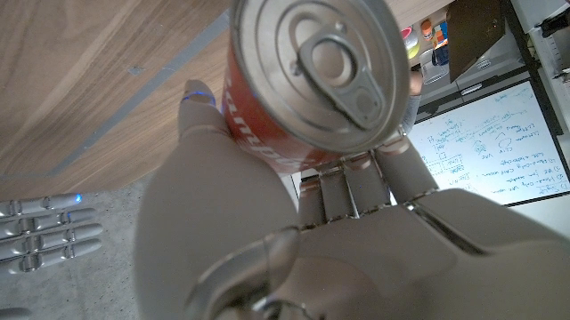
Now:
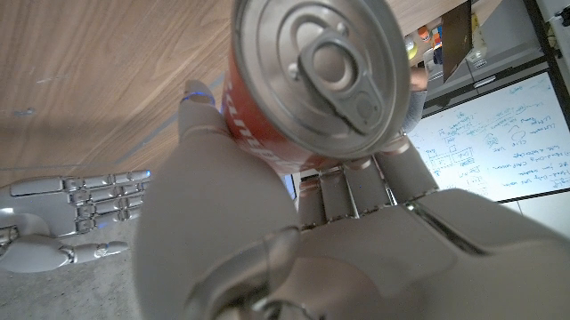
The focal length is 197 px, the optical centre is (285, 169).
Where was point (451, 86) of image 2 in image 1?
[439, 93]
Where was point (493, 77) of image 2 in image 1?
[479, 85]
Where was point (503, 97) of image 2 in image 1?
[489, 105]
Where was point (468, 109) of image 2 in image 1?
[457, 116]
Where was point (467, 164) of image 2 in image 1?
[457, 171]
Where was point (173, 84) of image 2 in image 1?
[109, 52]
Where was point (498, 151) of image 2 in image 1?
[486, 158]
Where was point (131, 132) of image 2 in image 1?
[58, 130]
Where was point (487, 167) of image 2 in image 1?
[476, 174]
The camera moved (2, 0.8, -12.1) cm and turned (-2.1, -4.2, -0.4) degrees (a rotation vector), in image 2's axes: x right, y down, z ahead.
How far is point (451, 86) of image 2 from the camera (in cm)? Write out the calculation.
Match in image 1: (439, 93)
Lens distortion: small, but non-square pixels can throw off triangulation
Depth by eye ~ 161.5 cm
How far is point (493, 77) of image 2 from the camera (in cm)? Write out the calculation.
Match in image 1: (479, 85)
Lens distortion: small, but non-square pixels can throw off triangulation
Depth by eye ~ 148.7 cm
